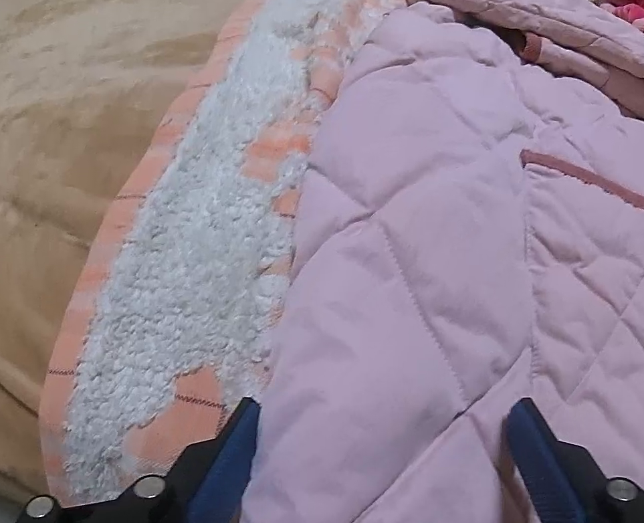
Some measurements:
Input: Out of the spot at (586, 41) and the spot at (377, 125), which is closer in?
Output: the spot at (377, 125)
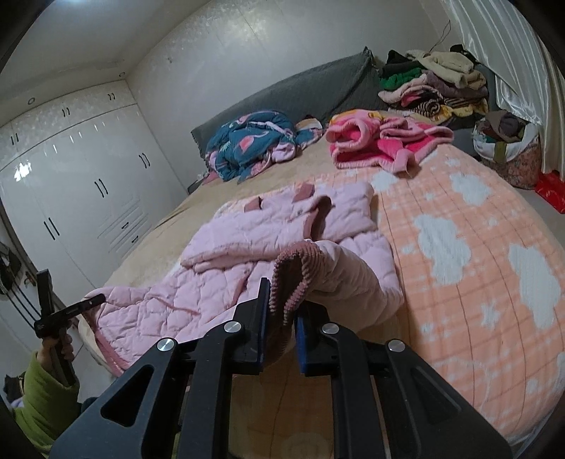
Input: Out of the spot at (271, 259) and the spot at (196, 199), which is closer in?
Output: the spot at (271, 259)
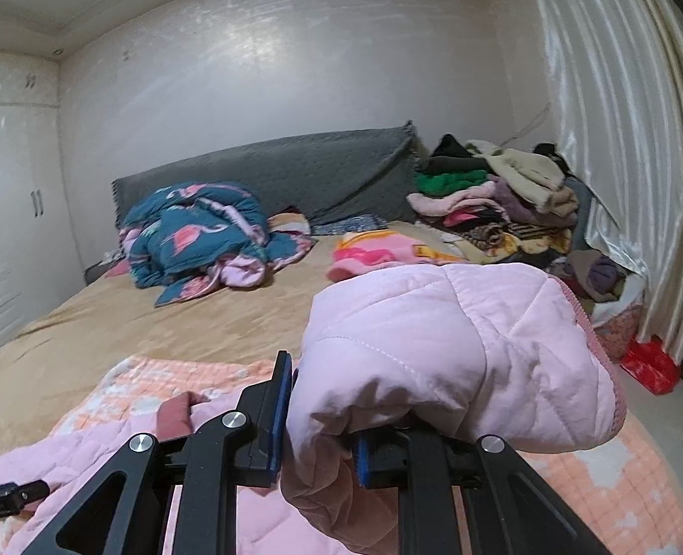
Input: Out of the spot at (189, 49) and the spot at (504, 348), which is closer in?
Output: the spot at (504, 348)
